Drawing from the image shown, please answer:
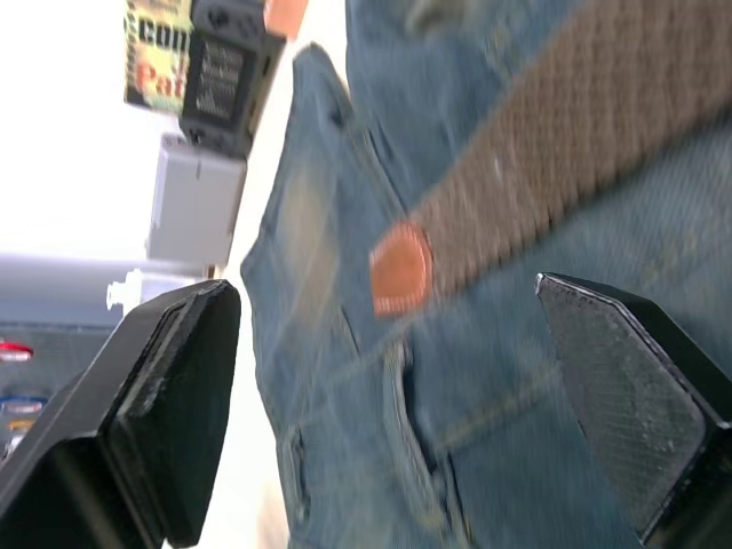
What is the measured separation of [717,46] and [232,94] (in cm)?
56.4

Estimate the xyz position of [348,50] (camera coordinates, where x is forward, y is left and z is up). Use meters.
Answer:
(0.270, 0.009, 0.131)

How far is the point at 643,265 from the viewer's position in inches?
4.01

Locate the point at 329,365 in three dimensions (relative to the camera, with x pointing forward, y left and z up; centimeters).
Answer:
(27.9, 2.1, -6.1)

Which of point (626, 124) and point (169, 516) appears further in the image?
point (626, 124)

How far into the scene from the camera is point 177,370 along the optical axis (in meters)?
0.06

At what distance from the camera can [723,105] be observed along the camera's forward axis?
0.08m

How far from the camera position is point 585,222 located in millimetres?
112

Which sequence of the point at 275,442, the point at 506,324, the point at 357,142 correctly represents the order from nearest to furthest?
the point at 506,324, the point at 357,142, the point at 275,442

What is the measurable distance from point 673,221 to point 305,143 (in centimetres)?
31.6

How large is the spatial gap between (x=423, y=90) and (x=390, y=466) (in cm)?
16.8

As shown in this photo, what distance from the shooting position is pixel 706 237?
0.300 feet

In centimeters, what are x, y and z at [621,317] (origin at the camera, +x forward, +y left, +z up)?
(7.0, -4.1, -0.8)

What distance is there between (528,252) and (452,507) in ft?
0.33

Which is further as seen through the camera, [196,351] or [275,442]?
[275,442]

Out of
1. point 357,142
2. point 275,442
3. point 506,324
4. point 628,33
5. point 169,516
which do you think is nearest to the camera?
point 169,516

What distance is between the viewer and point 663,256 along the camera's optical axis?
9.8cm

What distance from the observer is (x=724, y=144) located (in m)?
0.09

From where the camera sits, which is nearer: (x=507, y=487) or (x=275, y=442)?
(x=507, y=487)

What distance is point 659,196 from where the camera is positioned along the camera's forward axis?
0.10 metres

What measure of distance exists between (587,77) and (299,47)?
1.327 feet

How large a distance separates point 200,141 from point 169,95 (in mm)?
76

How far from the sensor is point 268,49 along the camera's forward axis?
20.02 inches
